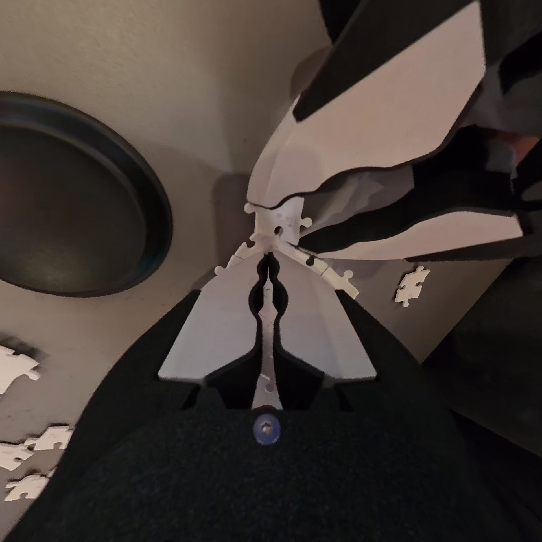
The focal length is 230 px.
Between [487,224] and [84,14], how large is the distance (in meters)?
0.156

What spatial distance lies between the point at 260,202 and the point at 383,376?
82mm

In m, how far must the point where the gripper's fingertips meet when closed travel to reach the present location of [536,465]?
0.305

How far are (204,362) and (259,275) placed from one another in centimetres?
4.7

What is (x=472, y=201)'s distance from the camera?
72 mm

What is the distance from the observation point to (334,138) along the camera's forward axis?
67mm

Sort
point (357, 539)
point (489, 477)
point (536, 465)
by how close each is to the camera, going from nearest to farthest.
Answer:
point (357, 539)
point (536, 465)
point (489, 477)

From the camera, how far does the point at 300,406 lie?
202 mm

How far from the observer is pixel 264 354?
0.627ft

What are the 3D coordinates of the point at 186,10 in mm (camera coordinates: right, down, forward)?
(-32, -98, 86)

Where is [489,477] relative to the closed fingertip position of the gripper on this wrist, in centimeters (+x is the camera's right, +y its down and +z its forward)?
(21.7, 21.4, 8.1)

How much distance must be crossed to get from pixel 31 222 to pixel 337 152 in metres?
0.123

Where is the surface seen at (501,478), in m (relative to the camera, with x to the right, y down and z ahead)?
(0.221, 0.199, 0.218)

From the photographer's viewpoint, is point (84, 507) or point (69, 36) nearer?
point (84, 507)

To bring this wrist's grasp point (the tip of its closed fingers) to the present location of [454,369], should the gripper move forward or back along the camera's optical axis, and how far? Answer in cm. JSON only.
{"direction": "forward", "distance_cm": 11.3}

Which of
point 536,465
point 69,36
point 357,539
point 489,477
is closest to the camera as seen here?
point 357,539

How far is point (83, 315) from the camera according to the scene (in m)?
0.134

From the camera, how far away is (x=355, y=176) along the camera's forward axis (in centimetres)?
13.8

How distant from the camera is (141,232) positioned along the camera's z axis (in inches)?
4.27

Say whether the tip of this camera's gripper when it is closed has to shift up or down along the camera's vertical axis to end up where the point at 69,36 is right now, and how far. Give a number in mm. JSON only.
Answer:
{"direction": "up", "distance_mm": 74}

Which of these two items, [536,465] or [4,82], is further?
[536,465]

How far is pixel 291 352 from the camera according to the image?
0.070 meters

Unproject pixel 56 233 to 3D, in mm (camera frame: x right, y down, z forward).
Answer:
(-93, -16, 99)

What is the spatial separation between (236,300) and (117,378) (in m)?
0.043

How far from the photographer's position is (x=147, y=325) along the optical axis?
149 mm

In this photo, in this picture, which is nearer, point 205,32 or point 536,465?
point 205,32

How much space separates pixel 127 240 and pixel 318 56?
123mm
